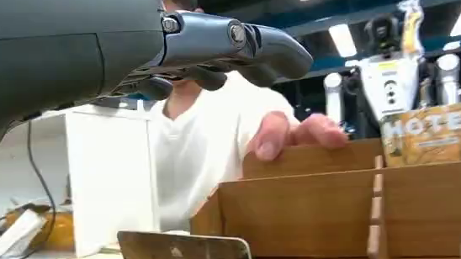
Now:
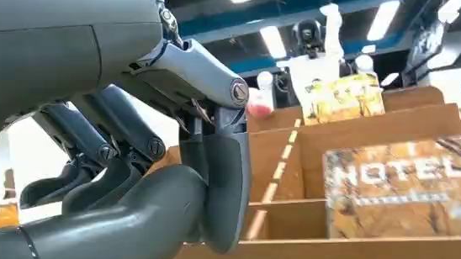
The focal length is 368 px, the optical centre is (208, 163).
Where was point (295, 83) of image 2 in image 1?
[367, 87]
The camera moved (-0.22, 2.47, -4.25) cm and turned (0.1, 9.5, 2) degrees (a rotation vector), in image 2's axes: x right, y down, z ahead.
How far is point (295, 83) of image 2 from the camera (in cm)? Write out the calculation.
Same point in image 1: (367, 87)
Lens distortion: small
Corrected for the turn = (367, 87) rotated by (-0.1, -9.5, -2) degrees = (296, 88)
Parallax in y = 88 - 83 = 5 px, too small to triangulate
Estimated depth ≈ 206.3 cm
